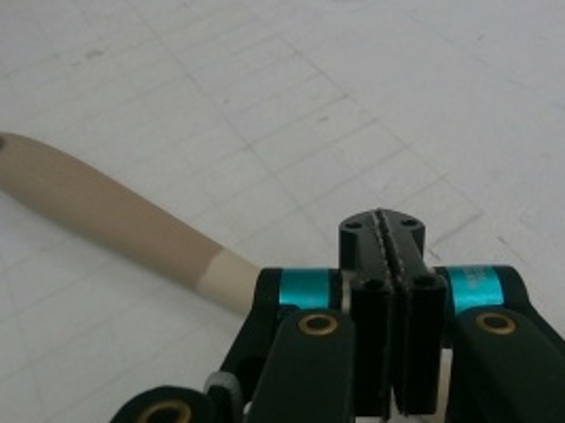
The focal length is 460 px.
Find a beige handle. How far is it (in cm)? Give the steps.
Pixel: (60, 187)
Endpoints: (102, 242), (128, 191)
Apparent size = sqrt((128 - 102)**2 + (242 - 191)**2) = 57 px
Real size ~ 1.8 cm
Distance from the camera = focal length * real size / apparent size = 460 * 1.8 / 57 = 14.5 cm
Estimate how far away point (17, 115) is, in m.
0.200
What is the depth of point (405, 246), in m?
0.085
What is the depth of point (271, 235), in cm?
15.2
